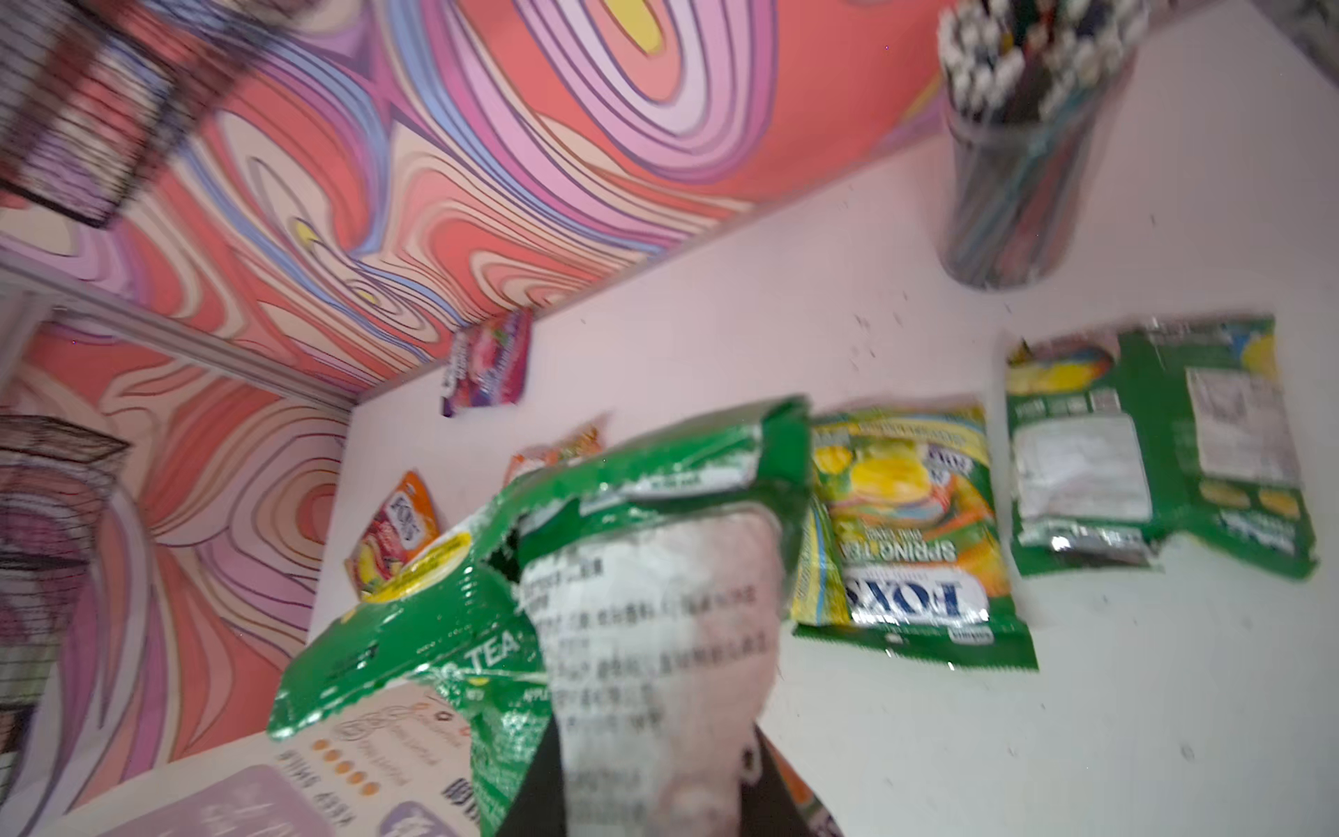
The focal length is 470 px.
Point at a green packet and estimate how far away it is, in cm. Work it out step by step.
Position in the image: (1151, 437)
Endpoints: (1153, 321), (1163, 540)
Span in pixels = sqrt((1163 - 1153)^2 + (540 - 321)^2) = 219 px
Real span ≈ 13.4 cm
Distance from the camera = focal length * real span / span in pixels = 470 * 13.4 / 219 = 28.8 cm
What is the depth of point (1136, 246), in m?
0.332
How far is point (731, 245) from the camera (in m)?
0.516
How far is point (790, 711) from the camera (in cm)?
35.0
